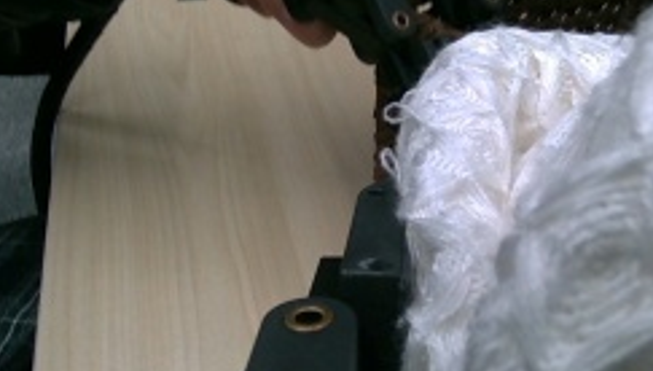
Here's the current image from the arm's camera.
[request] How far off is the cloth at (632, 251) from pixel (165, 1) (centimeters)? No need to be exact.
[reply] Close to 45 centimeters.
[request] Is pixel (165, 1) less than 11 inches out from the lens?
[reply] no
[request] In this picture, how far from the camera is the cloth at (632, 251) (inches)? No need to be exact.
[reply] I'd estimate 2 inches.
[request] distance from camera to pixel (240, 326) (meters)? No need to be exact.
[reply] About 0.24 meters from the camera.
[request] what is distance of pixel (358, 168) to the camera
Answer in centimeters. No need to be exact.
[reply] That's 31 centimeters.
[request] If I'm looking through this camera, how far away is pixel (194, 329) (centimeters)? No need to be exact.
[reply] Looks like 25 centimeters.
